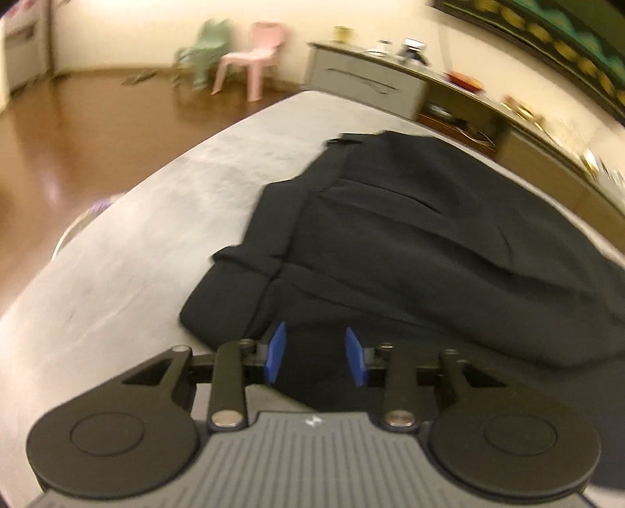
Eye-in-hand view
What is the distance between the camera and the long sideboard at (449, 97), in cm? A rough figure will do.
134 cm

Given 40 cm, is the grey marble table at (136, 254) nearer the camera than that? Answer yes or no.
Yes

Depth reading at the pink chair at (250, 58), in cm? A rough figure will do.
146 cm

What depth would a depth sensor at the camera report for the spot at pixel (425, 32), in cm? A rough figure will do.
117 cm

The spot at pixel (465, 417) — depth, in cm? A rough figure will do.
5 cm

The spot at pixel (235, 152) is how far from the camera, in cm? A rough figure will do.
30 cm

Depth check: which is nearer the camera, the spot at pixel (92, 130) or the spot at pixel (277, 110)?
The spot at pixel (277, 110)

